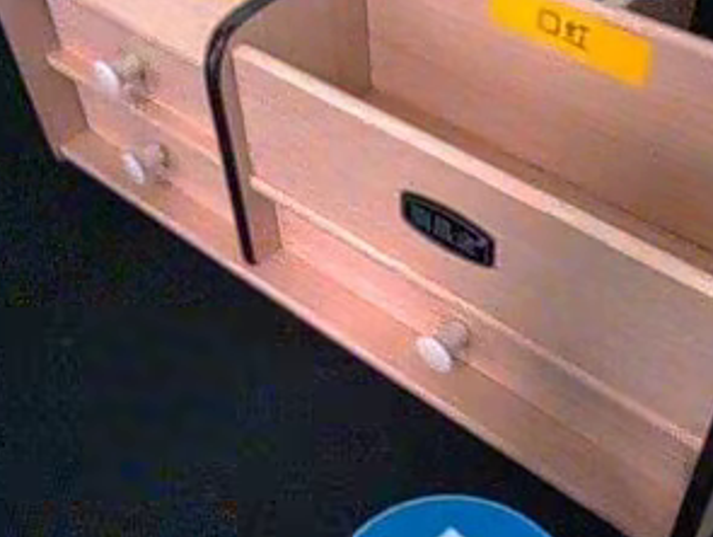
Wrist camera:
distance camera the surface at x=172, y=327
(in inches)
The camera is 12.5 inches from the surface at x=172, y=327.
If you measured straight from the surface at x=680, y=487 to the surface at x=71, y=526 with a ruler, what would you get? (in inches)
Around 6.5 inches.
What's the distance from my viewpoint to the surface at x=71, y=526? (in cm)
26.8 centimetres.
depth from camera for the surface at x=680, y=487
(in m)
0.245 metres or so.
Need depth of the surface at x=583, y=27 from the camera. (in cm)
Roughly 24.7 centimetres from the viewpoint.
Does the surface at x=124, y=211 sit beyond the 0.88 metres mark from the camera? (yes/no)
No.
